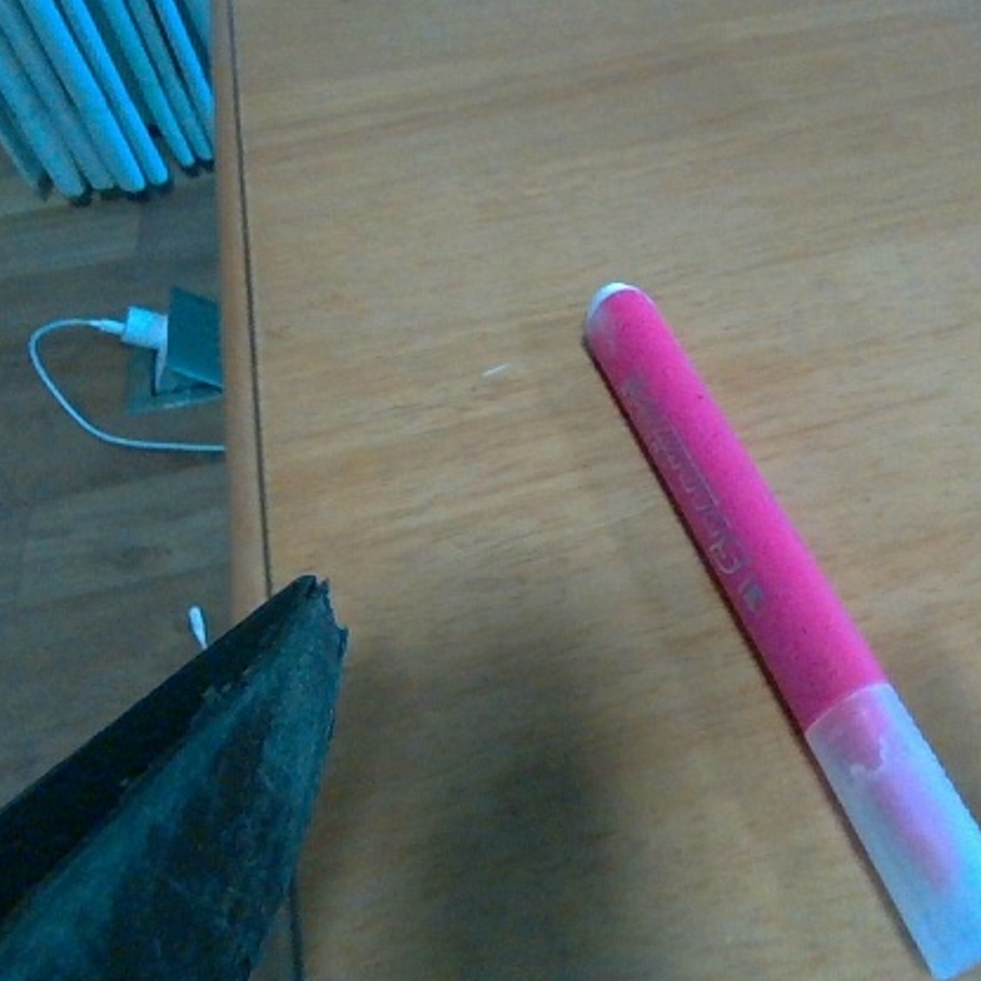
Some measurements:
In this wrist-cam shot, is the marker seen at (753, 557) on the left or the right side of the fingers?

right

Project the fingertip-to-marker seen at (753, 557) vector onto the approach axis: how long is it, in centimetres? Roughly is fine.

4

